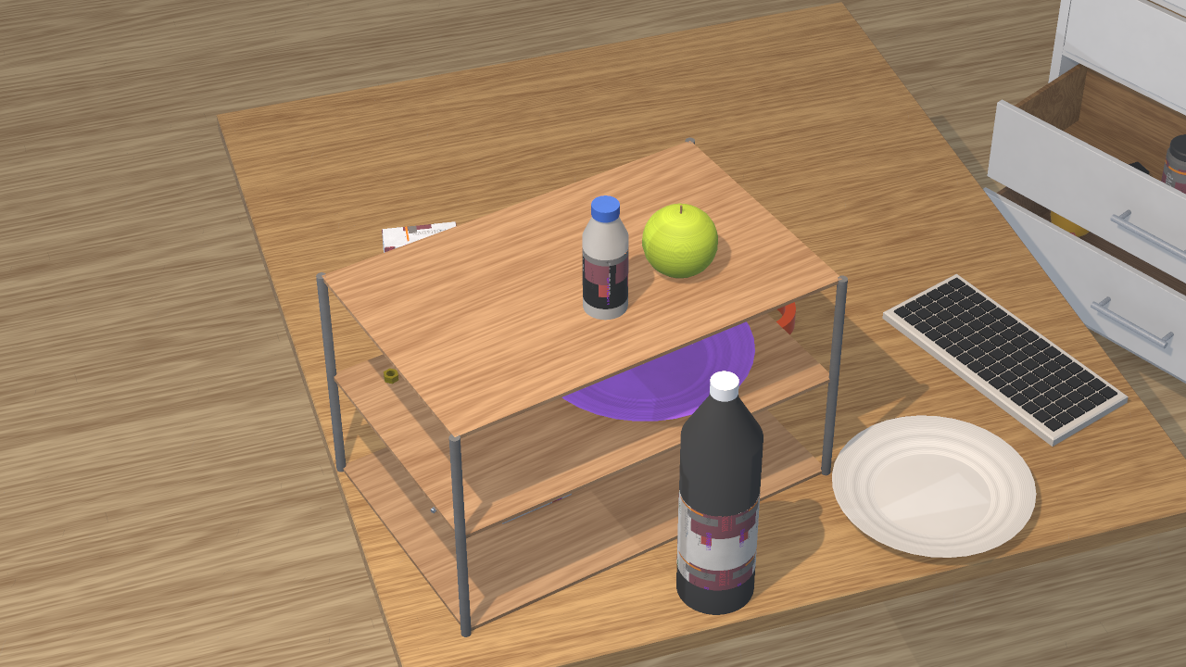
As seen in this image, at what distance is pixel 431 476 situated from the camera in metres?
2.477

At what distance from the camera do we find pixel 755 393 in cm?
257.9

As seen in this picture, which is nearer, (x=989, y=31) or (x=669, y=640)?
(x=669, y=640)

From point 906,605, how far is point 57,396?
147.3 cm

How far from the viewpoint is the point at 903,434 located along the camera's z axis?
272.7 centimetres

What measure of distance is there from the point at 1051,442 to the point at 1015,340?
0.584ft

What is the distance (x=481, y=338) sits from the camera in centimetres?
242.9

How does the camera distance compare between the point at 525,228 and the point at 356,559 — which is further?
the point at 356,559

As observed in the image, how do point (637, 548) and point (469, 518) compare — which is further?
point (637, 548)

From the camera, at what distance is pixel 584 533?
261.5 centimetres

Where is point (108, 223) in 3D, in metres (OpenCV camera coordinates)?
(-0.901, -0.204, 4.215)

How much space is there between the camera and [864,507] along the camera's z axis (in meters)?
2.638

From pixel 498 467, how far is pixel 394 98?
0.960 metres

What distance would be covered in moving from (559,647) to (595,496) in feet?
0.767

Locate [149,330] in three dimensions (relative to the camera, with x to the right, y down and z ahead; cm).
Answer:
(-78.0, -0.6, 398.2)

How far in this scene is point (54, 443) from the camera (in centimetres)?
376.3

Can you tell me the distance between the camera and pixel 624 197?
261.8 centimetres
